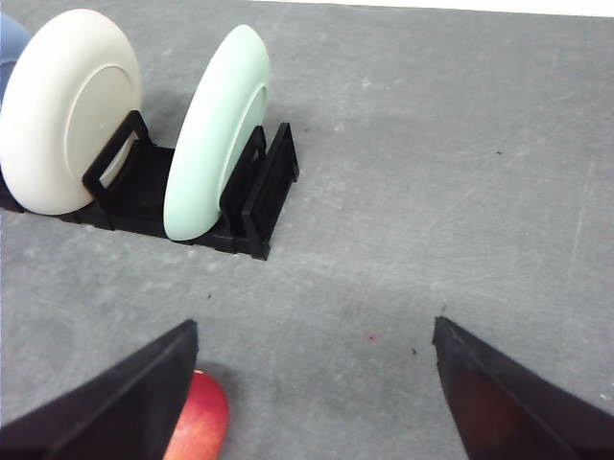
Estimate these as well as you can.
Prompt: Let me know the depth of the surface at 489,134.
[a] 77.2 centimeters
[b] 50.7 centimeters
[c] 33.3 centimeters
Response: [b] 50.7 centimeters

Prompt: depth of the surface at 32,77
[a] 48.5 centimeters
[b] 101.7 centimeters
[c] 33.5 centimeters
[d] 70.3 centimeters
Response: [c] 33.5 centimeters

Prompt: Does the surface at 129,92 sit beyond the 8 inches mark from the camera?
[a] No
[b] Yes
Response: [b] Yes

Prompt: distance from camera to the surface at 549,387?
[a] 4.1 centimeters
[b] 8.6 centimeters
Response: [b] 8.6 centimeters

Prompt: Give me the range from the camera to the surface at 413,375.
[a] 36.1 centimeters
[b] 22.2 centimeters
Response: [a] 36.1 centimeters

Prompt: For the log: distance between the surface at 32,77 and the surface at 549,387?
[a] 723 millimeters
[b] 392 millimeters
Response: [b] 392 millimeters

